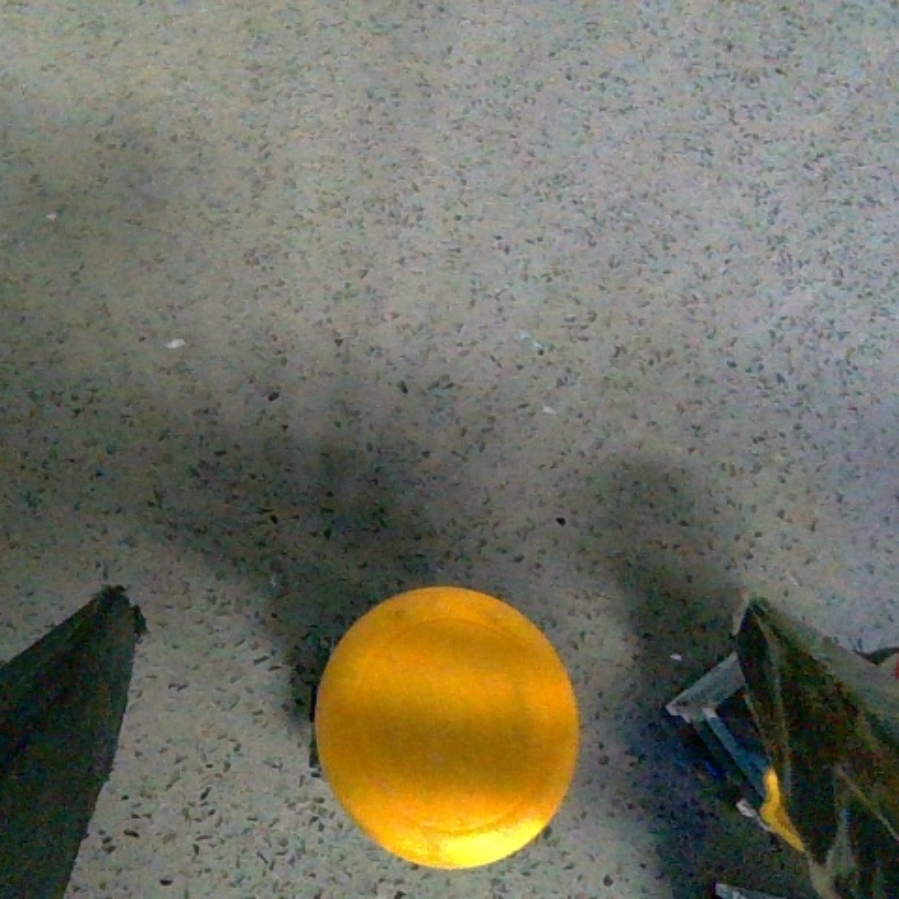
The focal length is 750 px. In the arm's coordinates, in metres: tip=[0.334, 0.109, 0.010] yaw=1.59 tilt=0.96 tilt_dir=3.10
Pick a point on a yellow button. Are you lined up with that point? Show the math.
Yellow button: pixel (444, 729)
Spot straight below the gripper: (416, 631)
Error right in the image ~ 0.004 m
Error up in the image ~ -0.013 m
Image right, in the arm's axes = (cos(yaw), sin(yaw)) = (cos(1.59), sin(1.59)) = (-0.019, 1.000)
Image up, in the arm's axes = (-sin(yaw), cos(yaw)) = (-1.000, -0.019)
Move = error right * image right + error up * image up = 0.004 * (-0.019, 1.000) + (-0.013) * (-1.000, -0.019) = (0.013, 0.004) m
Target = tip + move = (0.334, 0.109) + (0.013, 0.004) = (0.347, 0.113) m
Distance to move = sqrt(0.013**2 + 0.004**2) = 0.014 m
Lined up (within 0.02 m)? 0.014 < 0.02, so yes
